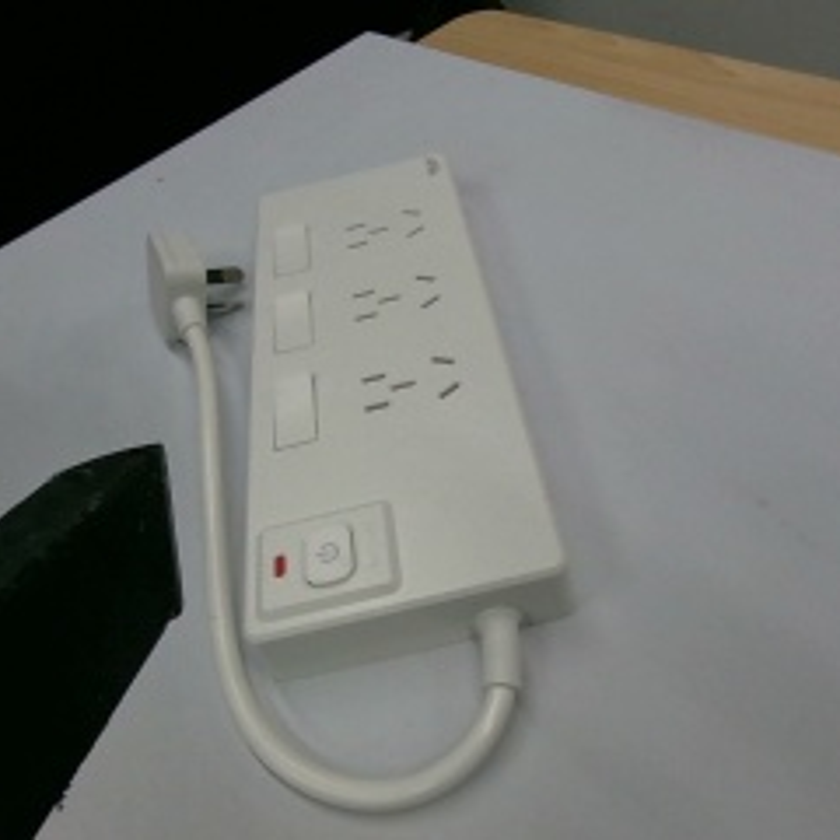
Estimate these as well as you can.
[request] width of the white power strip @ (x=404, y=540), in meters? Return JSON.
[reply] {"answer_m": 0.083}
